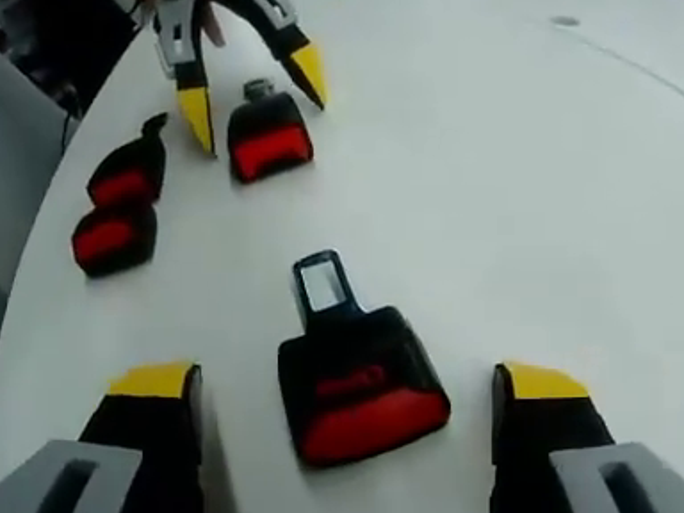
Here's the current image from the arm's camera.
Can you estimate how far the surface at (303, 241) is from the surface at (342, 293)?
(A) 22 cm
(B) 45 cm
(C) 5 cm
(D) 11 cm
(C)

Which is nearer in depth, the surface at (367, 209) or the surface at (54, 113)?
(A) the surface at (54, 113)
(B) the surface at (367, 209)
(B)

how far away is the surface at (583, 325) from the camera in this shot
(A) 23 cm
(B) 14 cm
(B)

